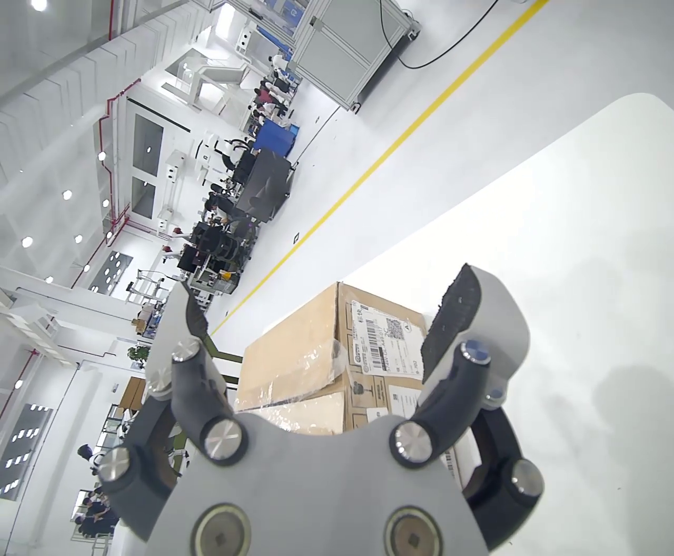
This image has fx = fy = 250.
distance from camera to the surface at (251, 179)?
3.57 metres.
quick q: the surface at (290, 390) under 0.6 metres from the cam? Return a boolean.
True
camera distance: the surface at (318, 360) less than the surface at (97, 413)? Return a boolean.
True
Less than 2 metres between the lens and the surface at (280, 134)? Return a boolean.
False
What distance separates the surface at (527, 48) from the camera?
1.13 metres.
